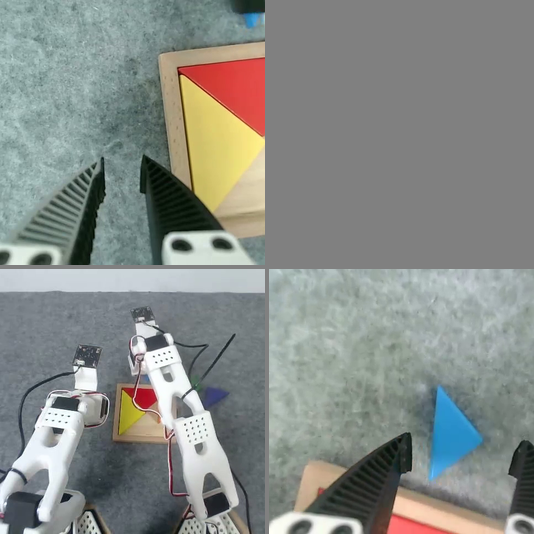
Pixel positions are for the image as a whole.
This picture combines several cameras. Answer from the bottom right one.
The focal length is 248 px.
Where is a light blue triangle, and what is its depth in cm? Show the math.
Position in the image: (452, 432)
Edges: (432, 432), (482, 437)
Size in pixels = √((482 − 432)² + (437 − 432)²) = 50 px
Physical size ≈ 2.5 cm
Depth = focal length × physical size ÷ size in pixels = 248 × 2.5 ÷ 50 = 12.4 cm
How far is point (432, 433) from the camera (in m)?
0.13
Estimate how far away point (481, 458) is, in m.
0.13
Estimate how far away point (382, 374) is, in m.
0.13
